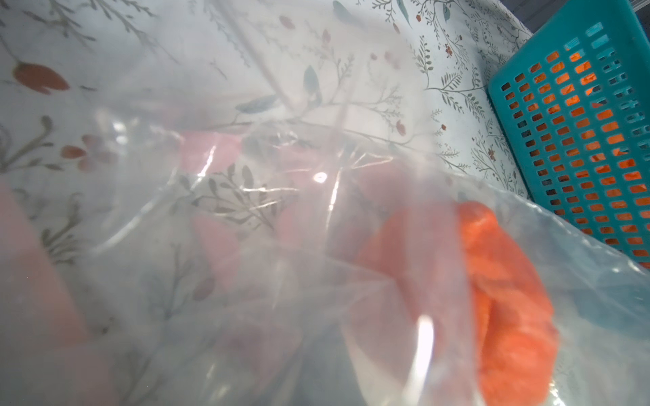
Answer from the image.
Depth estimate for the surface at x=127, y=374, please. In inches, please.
2.6 inches

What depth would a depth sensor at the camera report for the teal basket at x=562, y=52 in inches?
8.0 inches

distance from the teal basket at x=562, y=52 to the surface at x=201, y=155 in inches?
12.0 inches

